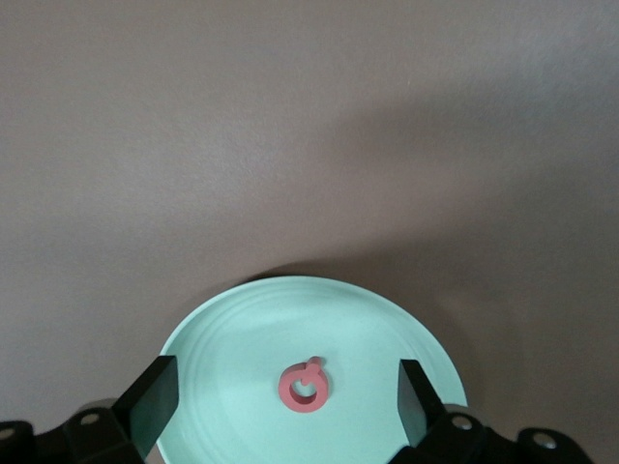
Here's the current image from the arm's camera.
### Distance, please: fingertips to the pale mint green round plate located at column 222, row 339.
Estimated at 3.8 inches.

